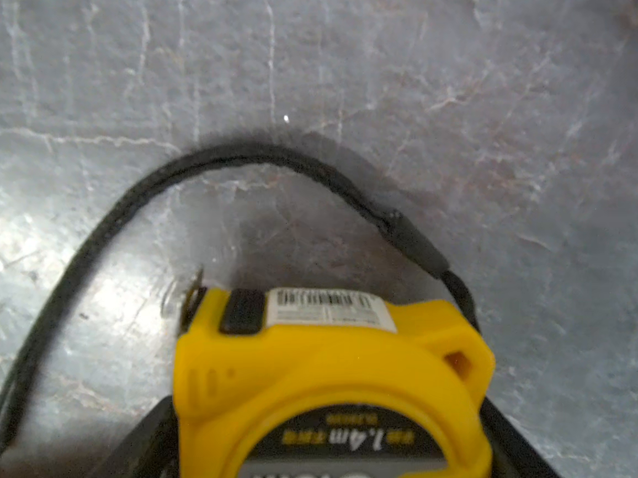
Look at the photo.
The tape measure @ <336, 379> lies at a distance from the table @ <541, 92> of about 0.073 meters.
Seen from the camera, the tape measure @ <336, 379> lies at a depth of 0.065 meters.
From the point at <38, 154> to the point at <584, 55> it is 0.120 meters.
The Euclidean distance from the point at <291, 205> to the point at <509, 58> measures 0.057 meters.
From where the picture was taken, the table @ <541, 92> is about 0.082 meters away.
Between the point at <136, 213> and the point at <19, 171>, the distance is 0.025 meters.
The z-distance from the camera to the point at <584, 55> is 0.080 meters.
